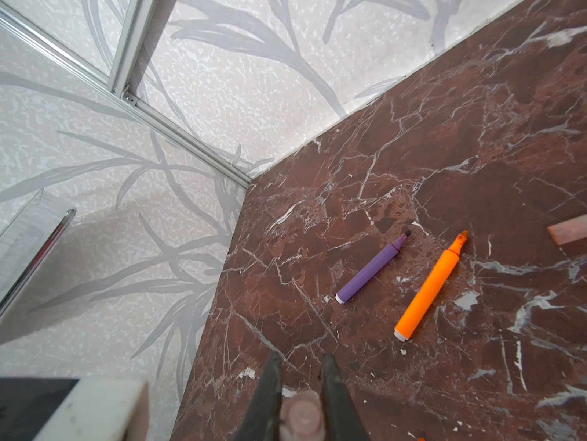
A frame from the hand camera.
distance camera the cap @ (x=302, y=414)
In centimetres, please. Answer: It's roughly 6.3 cm from the lens.
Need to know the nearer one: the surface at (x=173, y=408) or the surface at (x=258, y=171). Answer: The surface at (x=173, y=408).
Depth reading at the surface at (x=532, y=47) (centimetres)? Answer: The surface at (x=532, y=47) sits about 29.0 cm away.
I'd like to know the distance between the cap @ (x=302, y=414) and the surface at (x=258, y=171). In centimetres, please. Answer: About 76.1 cm apart.
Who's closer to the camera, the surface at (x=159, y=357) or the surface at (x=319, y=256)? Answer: The surface at (x=319, y=256), it seems.
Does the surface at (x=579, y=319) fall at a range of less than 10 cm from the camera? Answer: No.
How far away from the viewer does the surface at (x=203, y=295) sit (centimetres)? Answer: About 67.0 cm.
